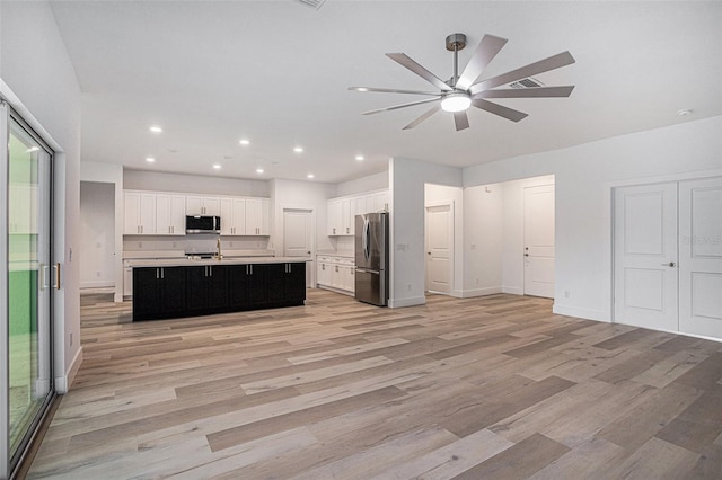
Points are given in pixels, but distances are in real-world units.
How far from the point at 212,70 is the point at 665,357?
5.28m

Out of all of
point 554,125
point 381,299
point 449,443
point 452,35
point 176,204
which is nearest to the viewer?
point 449,443

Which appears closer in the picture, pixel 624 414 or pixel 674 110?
pixel 624 414

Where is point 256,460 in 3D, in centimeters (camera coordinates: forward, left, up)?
(204, 58, -123)

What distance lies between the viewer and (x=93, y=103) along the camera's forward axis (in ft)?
13.2

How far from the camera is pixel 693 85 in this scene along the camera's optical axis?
350 centimetres

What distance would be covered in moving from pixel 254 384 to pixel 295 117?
305 centimetres

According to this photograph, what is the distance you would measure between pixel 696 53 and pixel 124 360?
580 cm

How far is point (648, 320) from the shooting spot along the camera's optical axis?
5.07 meters

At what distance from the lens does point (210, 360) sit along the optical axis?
371 centimetres

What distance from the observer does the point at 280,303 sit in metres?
6.58

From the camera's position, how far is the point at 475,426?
242 cm

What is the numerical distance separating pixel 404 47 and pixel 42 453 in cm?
356

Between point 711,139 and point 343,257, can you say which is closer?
point 711,139

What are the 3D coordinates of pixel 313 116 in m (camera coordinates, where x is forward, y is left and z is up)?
(4.43, 0.58, 1.49)

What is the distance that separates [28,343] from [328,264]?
6.62 meters

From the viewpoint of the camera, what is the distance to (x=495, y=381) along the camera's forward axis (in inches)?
125

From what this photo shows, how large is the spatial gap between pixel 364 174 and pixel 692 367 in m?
6.40

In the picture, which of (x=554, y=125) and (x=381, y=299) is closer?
(x=554, y=125)

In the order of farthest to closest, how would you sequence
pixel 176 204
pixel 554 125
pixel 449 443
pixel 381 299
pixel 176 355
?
pixel 176 204, pixel 381 299, pixel 554 125, pixel 176 355, pixel 449 443

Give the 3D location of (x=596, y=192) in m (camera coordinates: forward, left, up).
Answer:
(5.50, -3.53, 0.72)

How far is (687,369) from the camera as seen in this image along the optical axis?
348 cm

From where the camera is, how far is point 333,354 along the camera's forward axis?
389 cm
